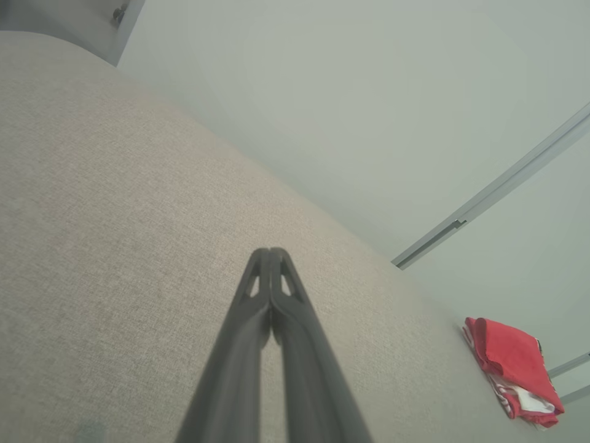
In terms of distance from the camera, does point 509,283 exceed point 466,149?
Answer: yes
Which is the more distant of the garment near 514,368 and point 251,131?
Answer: point 251,131
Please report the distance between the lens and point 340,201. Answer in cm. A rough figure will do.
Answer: about 90 centimeters
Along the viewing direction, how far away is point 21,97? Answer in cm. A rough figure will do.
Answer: about 25 centimeters
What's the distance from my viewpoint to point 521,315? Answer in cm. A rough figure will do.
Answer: about 113 centimeters
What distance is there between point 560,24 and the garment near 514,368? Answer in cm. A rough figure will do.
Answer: about 73 centimeters
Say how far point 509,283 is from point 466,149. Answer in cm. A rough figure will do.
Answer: about 54 centimeters
